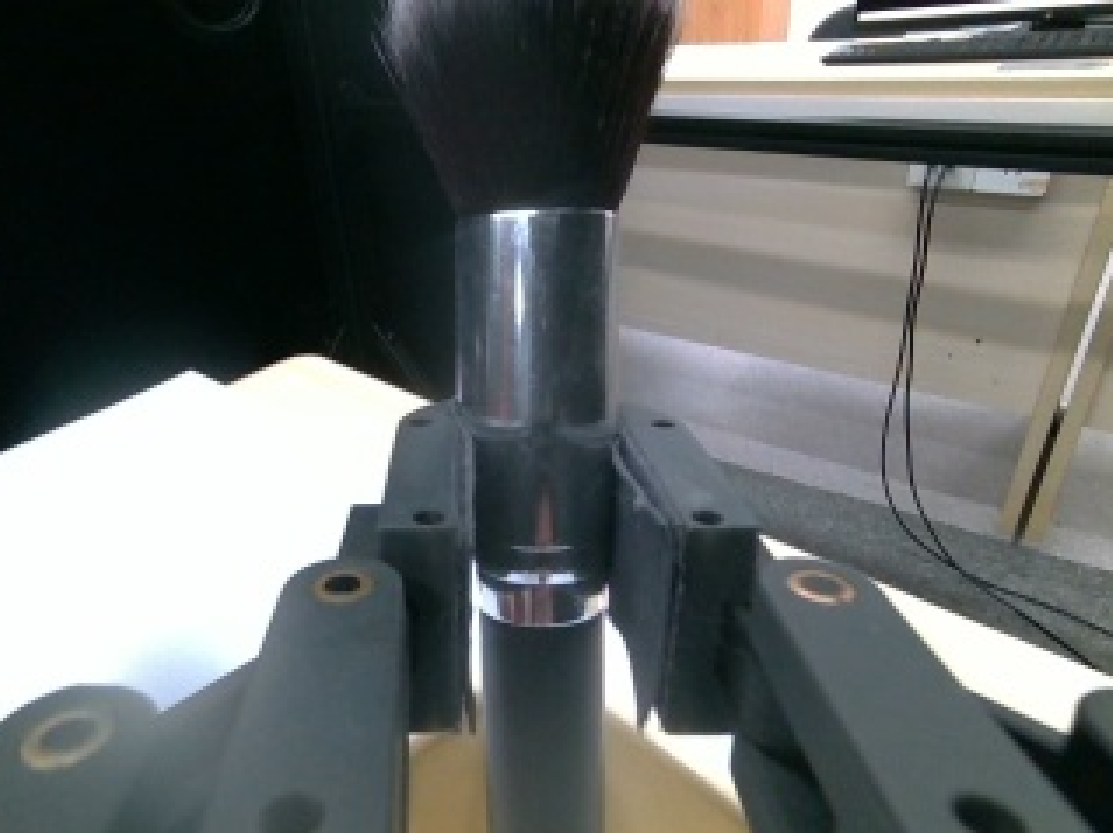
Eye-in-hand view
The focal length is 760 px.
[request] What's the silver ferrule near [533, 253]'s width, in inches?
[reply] 0.7 inches.
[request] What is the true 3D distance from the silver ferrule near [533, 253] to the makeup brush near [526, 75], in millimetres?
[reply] 19 millimetres.
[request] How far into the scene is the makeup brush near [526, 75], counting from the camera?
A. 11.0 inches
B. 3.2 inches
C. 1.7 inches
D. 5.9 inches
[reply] B
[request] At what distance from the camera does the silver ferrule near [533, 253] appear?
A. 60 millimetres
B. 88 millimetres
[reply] B
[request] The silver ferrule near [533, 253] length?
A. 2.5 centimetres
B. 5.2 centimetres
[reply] B
